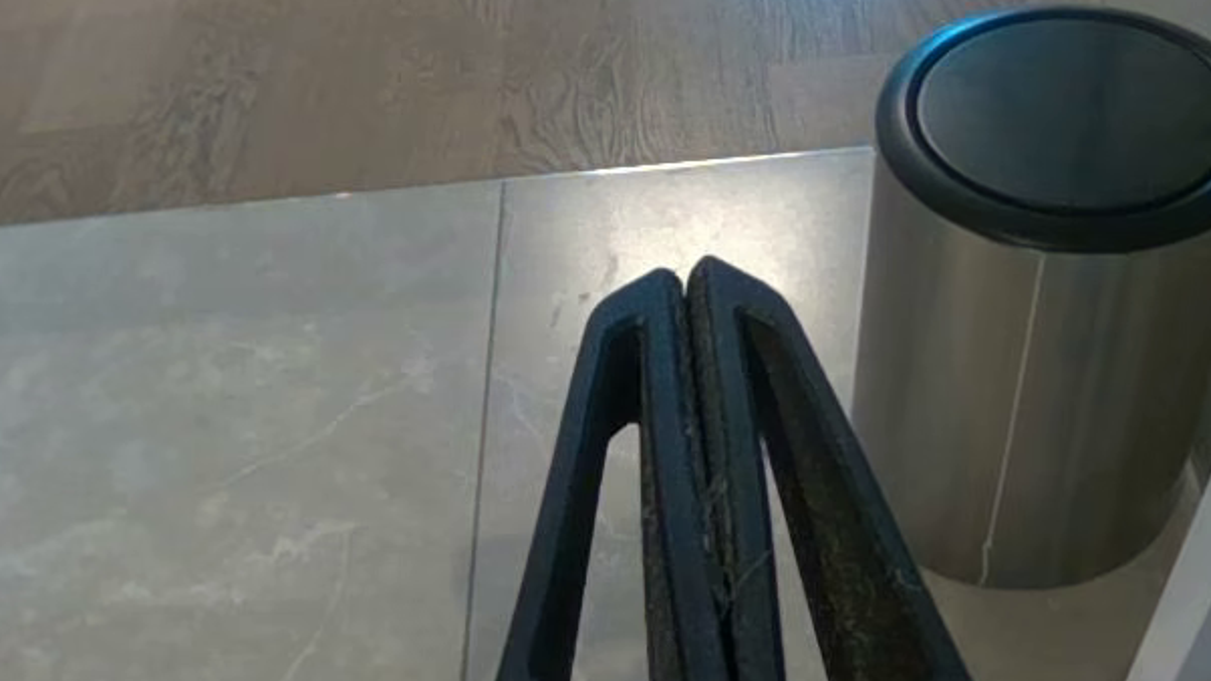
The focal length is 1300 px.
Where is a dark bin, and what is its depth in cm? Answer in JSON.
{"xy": [1064, 275], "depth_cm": 64.0}
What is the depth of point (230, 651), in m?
0.871
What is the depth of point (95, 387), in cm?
104.3
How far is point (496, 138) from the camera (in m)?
1.183
